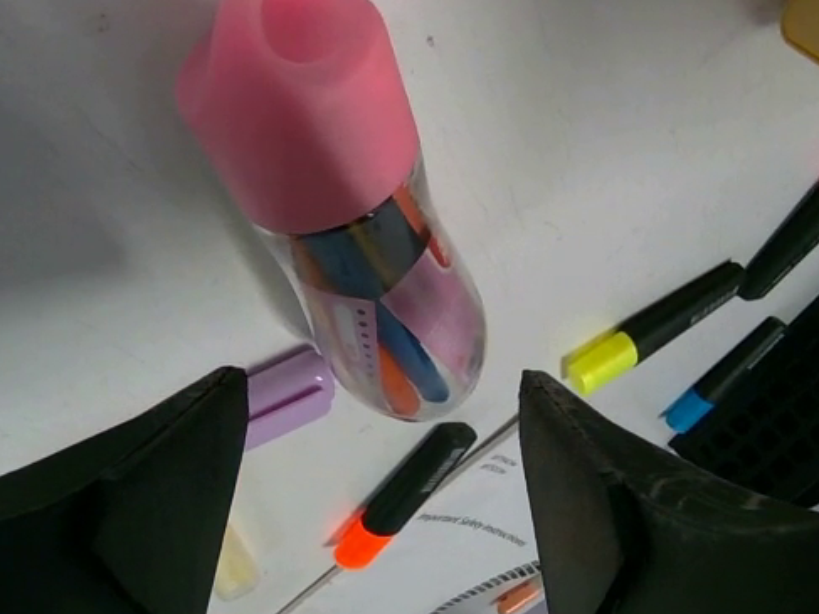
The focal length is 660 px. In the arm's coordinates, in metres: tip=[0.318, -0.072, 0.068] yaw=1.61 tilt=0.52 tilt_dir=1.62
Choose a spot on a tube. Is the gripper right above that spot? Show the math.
Tube: at (335, 221)
Spot straight below the gripper: (341, 322)
Offset right in the image ≈ -0.001 m
Offset up in the image ≈ 0.037 m
Image right, in the arm's axes = (cos(yaw), sin(yaw)) = (cos(1.61), sin(1.61)) = (-0.039, 0.999)
Image up, in the arm's axes = (-sin(yaw), cos(yaw)) = (-0.999, -0.039)
Move = offset right × image right + offset up × image up = -0.001 × (-0.039, 0.999) + 0.037 × (-0.999, -0.039) = (-0.037, -0.002) m
Target = tip + move = (0.318, -0.072) + (-0.037, -0.002) = (0.281, -0.074) m
Distance to move = √((-0.037)² + (-0.002)²) = 0.037 m
Lined up (within 0.02 m)? 0.037 ≥ 0.02, so no
